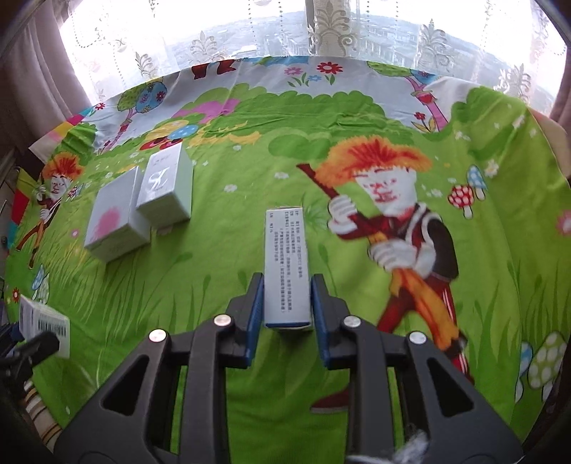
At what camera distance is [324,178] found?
0.654 feet

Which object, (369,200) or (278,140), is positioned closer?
(369,200)

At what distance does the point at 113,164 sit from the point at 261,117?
26.8 centimetres

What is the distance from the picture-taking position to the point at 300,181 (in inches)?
7.83

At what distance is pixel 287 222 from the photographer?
0.131 metres

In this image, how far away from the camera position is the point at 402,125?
23.8 cm

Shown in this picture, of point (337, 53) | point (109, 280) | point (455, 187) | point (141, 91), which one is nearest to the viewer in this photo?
point (109, 280)

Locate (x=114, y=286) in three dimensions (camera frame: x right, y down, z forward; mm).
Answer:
(-163, 60, 151)

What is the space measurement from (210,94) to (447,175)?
0.400 meters

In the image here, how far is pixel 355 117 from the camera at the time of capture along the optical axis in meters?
0.253

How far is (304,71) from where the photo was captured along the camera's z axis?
31.1 cm

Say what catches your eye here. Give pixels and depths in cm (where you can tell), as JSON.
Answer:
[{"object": "long narrow white box", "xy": [286, 260], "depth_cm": 11.4}, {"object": "cartoon cloth", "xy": [228, 257], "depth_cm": 16.1}, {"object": "bright window", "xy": [321, 28]}, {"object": "logo", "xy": [157, 178], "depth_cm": 17.2}, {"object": "pink blotch", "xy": [114, 217], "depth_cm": 15.2}]

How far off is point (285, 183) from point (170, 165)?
0.111 metres

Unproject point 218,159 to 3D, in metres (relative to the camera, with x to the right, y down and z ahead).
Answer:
(-0.080, -0.071, 0.233)

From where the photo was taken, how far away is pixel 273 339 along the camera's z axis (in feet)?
0.406

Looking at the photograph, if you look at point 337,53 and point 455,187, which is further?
point 337,53

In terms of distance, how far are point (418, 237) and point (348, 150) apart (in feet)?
0.392

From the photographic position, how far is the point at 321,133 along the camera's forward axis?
0.241m
